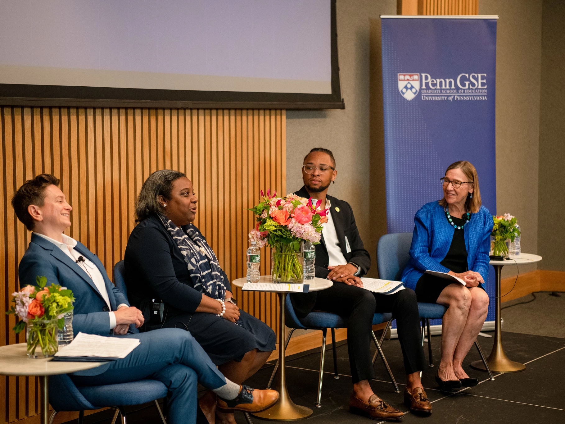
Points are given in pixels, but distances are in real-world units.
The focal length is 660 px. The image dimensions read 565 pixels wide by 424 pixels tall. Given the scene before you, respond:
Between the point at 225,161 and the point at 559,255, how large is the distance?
214 inches

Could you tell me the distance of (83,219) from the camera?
382 centimetres

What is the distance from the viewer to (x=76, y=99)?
147 inches

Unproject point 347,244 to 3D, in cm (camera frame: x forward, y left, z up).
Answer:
(458, -45, -22)

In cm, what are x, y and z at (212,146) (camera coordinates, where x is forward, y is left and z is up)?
(465, 50, 47)

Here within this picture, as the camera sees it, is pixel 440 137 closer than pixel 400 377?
No

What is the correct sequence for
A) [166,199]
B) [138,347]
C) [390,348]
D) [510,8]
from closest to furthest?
[138,347]
[166,199]
[390,348]
[510,8]

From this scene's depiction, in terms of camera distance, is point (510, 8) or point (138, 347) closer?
point (138, 347)

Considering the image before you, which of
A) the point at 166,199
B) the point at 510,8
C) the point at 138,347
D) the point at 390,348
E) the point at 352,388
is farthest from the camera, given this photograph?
the point at 510,8

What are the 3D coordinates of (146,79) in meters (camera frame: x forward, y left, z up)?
(4.12, 0.85, 0.83)

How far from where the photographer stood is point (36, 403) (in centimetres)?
369

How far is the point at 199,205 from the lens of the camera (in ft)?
14.9

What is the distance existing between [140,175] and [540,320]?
4.52 meters

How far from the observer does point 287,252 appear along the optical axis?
12.4ft

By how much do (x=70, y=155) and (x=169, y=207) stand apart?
0.74 metres

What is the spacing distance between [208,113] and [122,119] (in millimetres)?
743

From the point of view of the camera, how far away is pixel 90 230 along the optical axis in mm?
3868

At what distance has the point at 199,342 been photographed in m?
3.31

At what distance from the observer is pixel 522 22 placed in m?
8.05

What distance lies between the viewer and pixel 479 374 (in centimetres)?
475

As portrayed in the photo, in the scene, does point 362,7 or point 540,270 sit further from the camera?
point 540,270

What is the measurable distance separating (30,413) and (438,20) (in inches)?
179

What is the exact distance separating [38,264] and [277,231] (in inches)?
56.0
